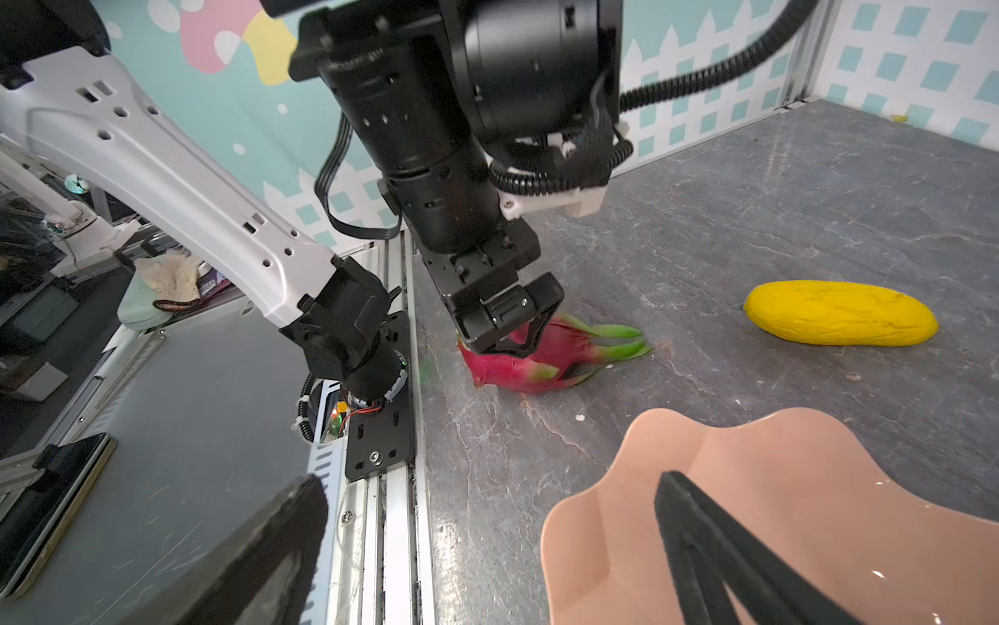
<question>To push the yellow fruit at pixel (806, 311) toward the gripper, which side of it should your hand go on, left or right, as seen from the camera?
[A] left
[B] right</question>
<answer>[B]</answer>
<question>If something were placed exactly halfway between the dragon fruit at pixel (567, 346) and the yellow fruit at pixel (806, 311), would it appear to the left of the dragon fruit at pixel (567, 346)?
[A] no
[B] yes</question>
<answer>[A]</answer>
